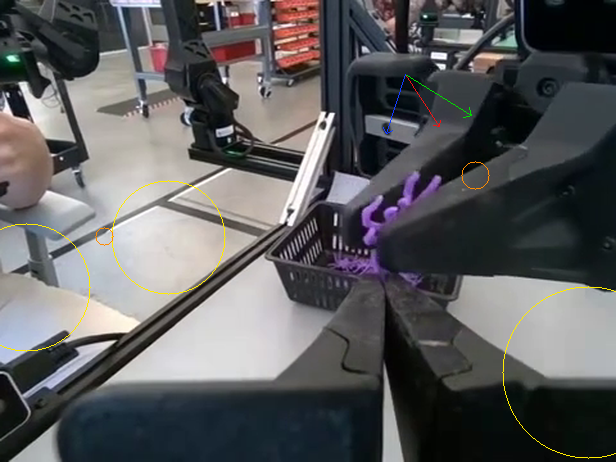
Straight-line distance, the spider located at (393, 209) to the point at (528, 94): 7 cm.
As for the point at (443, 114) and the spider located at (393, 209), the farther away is the point at (443, 114).
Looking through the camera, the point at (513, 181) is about 10 cm away.
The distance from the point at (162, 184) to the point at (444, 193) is 265 cm.
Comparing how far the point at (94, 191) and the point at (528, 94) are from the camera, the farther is the point at (94, 191).
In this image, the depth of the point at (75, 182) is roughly 263 cm.
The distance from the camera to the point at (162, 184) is 257 cm.
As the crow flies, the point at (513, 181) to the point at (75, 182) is 293 cm.
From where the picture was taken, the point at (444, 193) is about 10 cm away.
